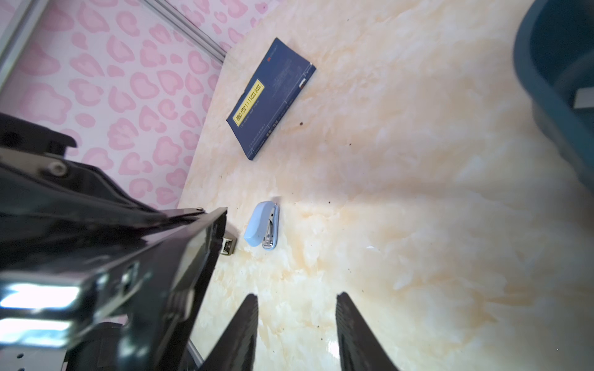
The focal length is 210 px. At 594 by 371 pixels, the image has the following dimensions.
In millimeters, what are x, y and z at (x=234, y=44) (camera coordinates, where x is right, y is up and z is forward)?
(-208, 457, 718)

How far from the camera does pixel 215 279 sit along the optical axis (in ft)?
1.192

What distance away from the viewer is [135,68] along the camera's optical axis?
61.1 centimetres

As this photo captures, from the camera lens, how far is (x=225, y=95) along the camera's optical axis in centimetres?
59.0

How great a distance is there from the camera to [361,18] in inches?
11.61

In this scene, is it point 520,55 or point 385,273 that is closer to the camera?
point 520,55

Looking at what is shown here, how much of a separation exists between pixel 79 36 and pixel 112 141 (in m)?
0.250

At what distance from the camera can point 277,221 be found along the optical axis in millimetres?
293

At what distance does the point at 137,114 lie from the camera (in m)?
0.617

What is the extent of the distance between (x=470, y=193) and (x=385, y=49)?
0.185 metres

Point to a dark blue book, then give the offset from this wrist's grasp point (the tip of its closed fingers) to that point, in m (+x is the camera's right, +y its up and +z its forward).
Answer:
[270,100], offset (-0.044, 0.198, 0.286)

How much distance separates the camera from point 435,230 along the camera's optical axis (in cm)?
16.5

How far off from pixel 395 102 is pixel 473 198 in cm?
11.6

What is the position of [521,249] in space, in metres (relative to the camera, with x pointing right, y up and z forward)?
(0.143, -0.037, 0.131)

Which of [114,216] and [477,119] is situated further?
[477,119]

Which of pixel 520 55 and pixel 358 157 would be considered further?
pixel 358 157

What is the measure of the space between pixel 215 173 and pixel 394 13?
1.392 feet

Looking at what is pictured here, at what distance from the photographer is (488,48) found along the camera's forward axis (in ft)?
0.574
